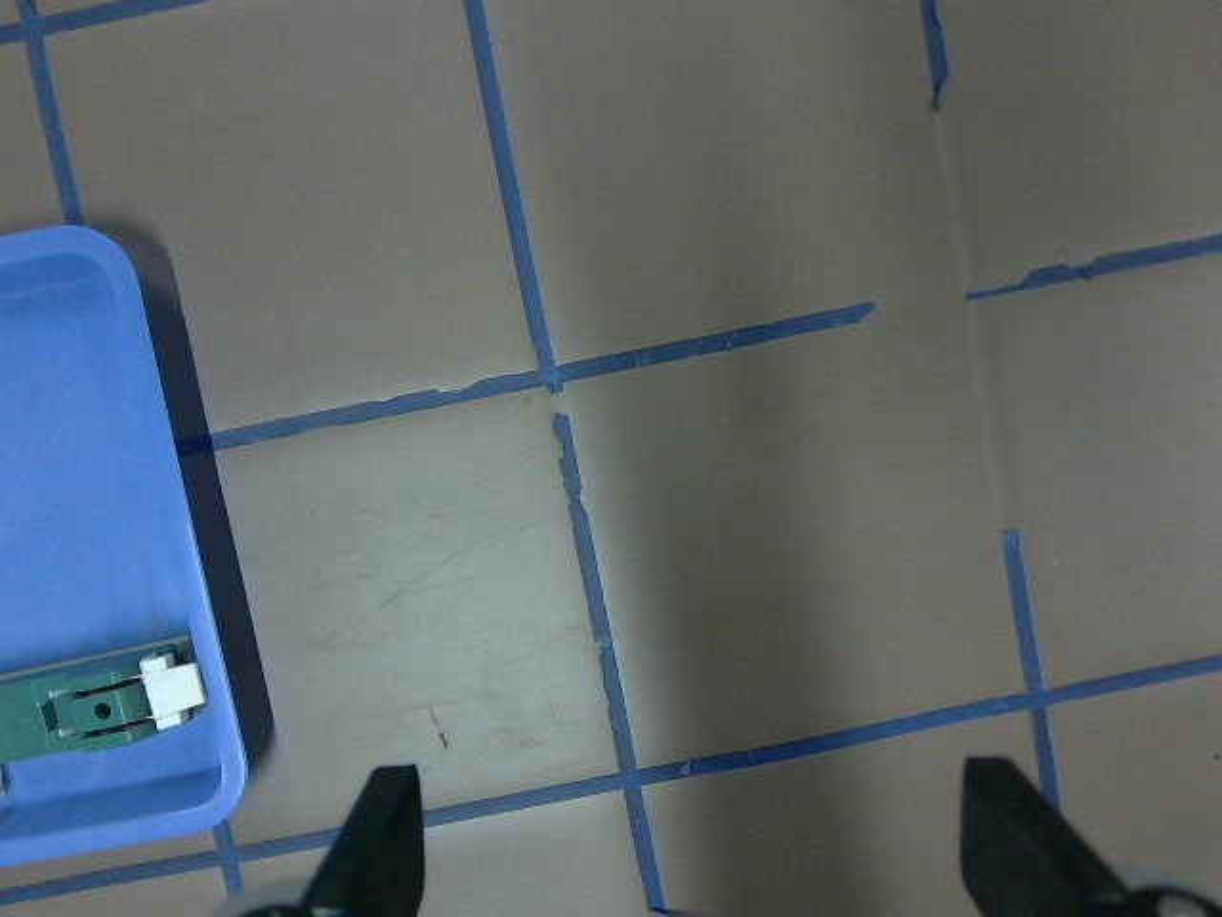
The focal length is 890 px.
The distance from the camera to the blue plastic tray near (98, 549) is 50 centimetres.
